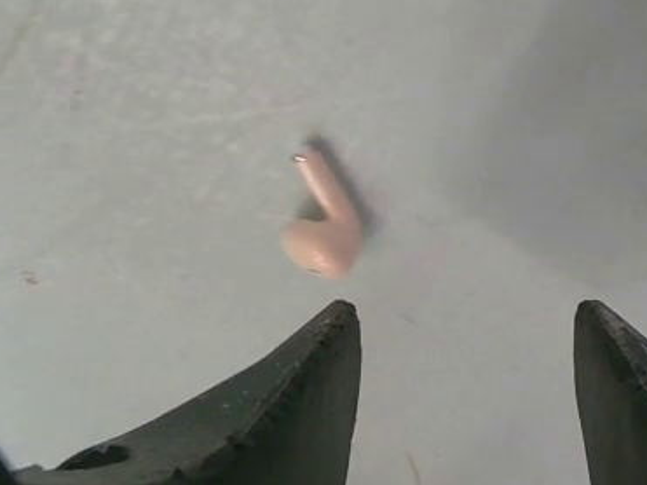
**Tell me the distance between the camera and the surface at (473, 281).**
approx. 0.19 meters

**What distance separates the surface at (189, 4) from the camera?**
approx. 0.17 meters

**Camera distance of the surface at (339, 96)?**
approx. 0.17 meters

**What distance is there between the surface at (339, 96) and the surface at (189, 4)?**
approx. 0.04 meters

**What is the distance between the camera and the surface at (46, 77)?**
approx. 0.18 meters

**How far is the surface at (232, 182) from where the picture was taken?**
approx. 0.19 meters

**distance from camera to the surface at (105, 133)?**
approx. 0.19 meters

